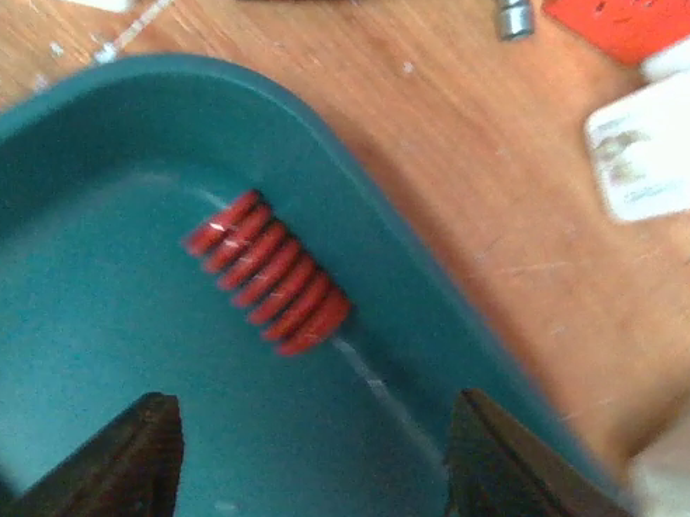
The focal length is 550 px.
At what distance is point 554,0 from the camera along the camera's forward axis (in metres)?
0.269

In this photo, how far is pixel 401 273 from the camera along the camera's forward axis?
158 millimetres

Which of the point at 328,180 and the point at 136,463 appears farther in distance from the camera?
the point at 328,180

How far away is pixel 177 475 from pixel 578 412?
0.212 meters

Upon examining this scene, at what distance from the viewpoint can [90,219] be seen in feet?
0.568

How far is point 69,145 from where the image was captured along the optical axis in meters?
0.137

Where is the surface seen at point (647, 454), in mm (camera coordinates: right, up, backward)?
(128, -83, -243)

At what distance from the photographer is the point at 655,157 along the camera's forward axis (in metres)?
0.244

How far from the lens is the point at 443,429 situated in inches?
8.03

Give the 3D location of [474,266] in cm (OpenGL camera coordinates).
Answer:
(5.6, -0.3, -24.0)

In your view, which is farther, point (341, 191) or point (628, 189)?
point (628, 189)

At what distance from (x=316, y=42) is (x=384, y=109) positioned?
0.041 m

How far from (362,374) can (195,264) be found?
0.242 feet

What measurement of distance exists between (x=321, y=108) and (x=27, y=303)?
5.12 inches

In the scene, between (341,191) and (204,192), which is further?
(204,192)

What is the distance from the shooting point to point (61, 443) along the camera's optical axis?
164 mm

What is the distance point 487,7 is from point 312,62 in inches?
4.04

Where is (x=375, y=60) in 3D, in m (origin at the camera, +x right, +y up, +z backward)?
(0.013, 0.086, -0.234)

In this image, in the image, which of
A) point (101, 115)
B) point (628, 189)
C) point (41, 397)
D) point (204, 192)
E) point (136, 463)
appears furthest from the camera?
point (628, 189)

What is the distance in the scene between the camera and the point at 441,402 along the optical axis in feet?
0.634

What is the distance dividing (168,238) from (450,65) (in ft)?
0.500

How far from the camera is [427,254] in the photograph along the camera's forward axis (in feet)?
0.498

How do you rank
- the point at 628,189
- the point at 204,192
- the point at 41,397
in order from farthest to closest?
the point at 628,189
the point at 204,192
the point at 41,397
